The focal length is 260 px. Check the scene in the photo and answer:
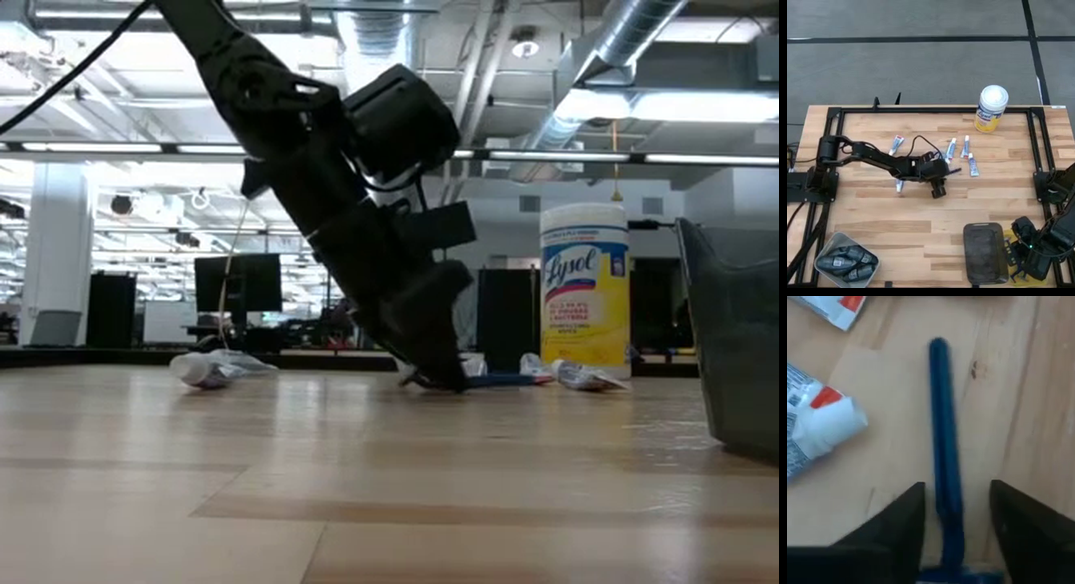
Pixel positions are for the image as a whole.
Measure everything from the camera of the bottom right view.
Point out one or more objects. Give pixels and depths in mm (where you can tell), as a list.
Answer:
- red band (826, 397)
- slim dark blue plastic razor (944, 485): 110 mm

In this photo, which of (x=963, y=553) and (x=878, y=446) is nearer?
(x=963, y=553)

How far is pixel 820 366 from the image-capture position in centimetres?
14.1

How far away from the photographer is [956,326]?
14.1 centimetres

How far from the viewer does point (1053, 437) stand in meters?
0.12

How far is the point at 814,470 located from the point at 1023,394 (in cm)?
10.5

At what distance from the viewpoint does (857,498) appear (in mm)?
115

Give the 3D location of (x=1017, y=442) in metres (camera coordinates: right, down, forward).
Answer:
(0.039, 0.001, 0.116)

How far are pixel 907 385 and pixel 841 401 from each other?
0.04m

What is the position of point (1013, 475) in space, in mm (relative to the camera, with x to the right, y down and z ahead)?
(36, 15, 111)

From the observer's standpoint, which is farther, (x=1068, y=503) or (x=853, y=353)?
(x=853, y=353)

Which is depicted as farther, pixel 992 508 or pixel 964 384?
pixel 964 384

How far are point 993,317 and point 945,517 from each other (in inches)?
4.23

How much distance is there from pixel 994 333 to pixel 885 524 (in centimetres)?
11.4

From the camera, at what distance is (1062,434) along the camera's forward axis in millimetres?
115

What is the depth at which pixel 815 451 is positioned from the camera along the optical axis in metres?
0.11

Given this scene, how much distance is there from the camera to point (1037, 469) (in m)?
0.11

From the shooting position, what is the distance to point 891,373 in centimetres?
13.5
